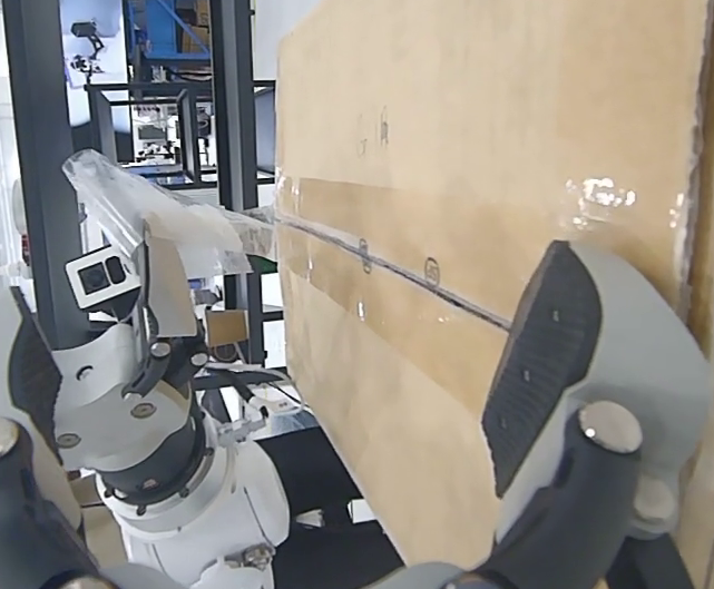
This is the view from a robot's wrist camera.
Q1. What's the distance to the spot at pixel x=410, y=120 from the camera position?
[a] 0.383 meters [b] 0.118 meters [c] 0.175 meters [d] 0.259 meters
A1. [c] 0.175 meters

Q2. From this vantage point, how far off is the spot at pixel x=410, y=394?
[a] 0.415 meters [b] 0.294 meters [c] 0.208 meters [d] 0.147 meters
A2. [c] 0.208 meters

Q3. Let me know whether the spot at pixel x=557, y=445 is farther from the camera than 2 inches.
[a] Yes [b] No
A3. [a] Yes

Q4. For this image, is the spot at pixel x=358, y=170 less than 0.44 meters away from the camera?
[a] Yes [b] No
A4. [a] Yes

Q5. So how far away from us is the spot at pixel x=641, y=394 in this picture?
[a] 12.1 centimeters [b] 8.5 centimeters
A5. [b] 8.5 centimeters

